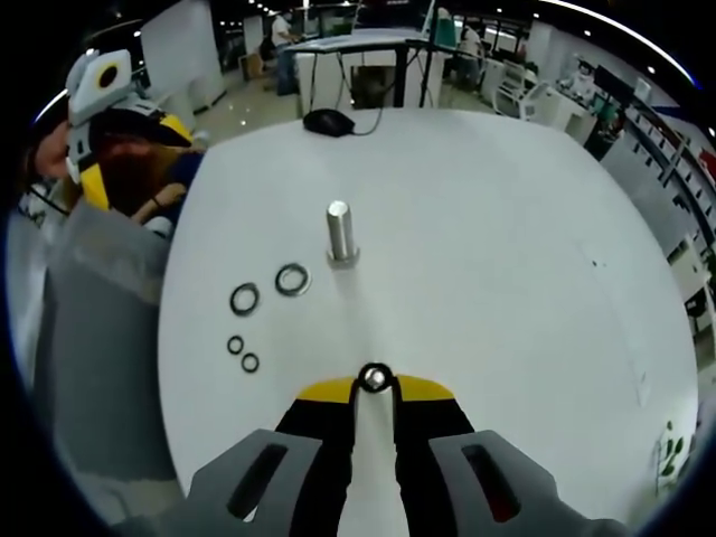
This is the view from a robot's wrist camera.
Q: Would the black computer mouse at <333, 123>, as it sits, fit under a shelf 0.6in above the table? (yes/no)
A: no
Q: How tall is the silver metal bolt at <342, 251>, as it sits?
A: The silver metal bolt at <342, 251> rises 2.7in from the table.
